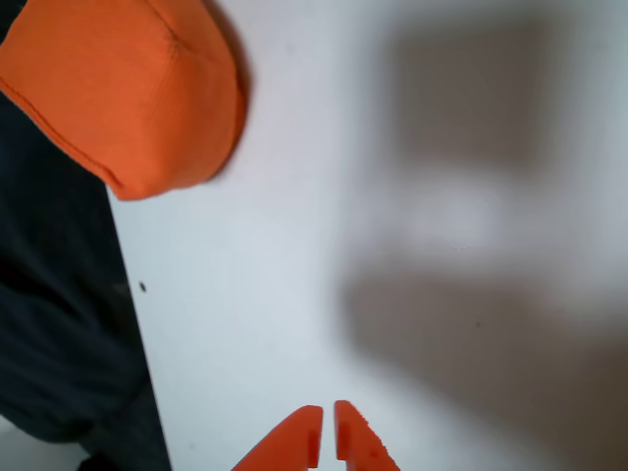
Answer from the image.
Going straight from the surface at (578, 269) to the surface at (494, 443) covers 8.0 cm.
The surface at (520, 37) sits 9.2 cm from the camera.
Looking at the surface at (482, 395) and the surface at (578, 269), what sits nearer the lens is the surface at (578, 269).
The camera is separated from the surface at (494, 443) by 13.6 cm.
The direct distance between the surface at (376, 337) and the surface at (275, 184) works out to 8.1 cm.
